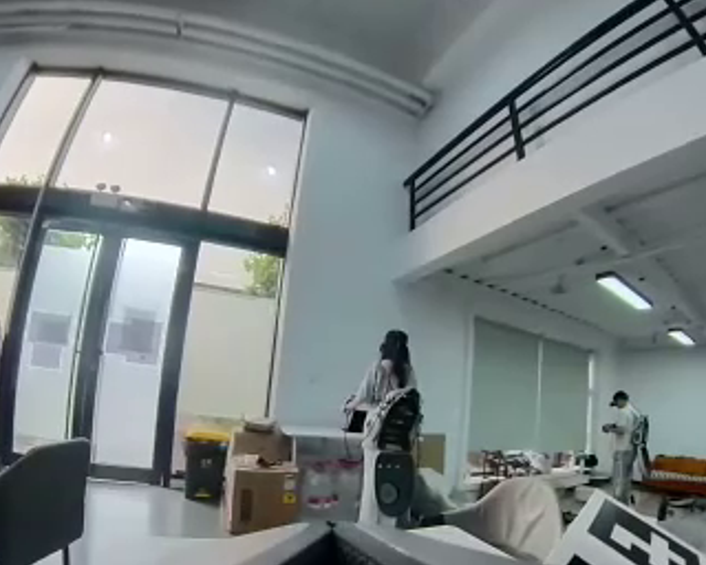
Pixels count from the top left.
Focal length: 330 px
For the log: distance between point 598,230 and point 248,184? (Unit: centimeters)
344.6 cm
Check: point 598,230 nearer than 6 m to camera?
yes
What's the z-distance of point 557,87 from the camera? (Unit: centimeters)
258.6 cm
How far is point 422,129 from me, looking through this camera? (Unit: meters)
4.494 m
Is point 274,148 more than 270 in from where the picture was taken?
no
